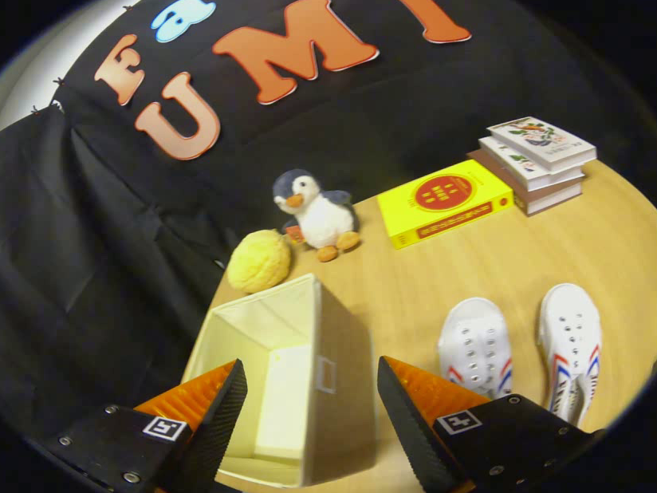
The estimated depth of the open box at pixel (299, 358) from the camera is 38.7 centimetres.
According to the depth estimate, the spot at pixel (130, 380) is 63.2 centimetres from the camera.
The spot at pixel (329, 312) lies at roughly 27.0 centimetres from the camera.
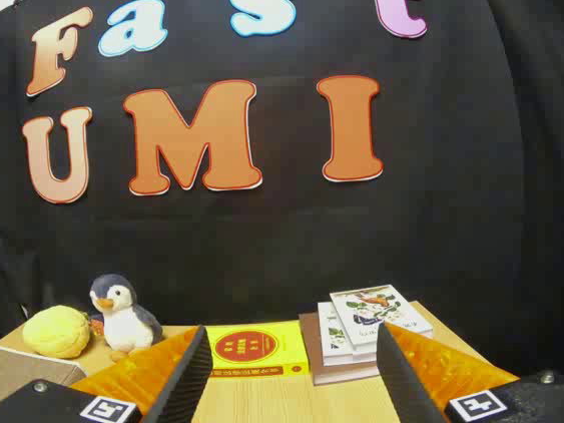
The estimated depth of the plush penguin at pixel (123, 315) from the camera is 60.6 centimetres.
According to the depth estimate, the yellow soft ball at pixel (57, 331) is 54.9 centimetres from the camera.
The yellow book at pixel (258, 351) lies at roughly 59.1 centimetres from the camera.
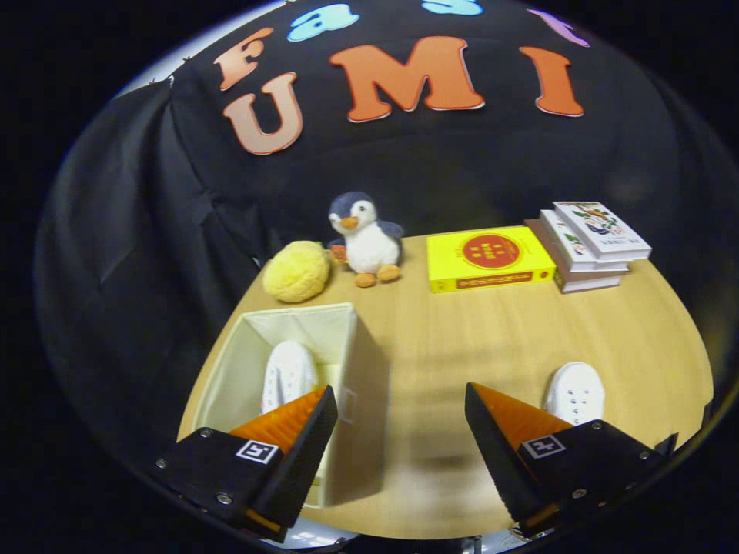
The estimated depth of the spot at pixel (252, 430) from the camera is 8.5 centimetres.
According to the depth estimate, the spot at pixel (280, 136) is 67.4 centimetres from the camera.
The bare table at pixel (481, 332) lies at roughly 38.8 centimetres from the camera.
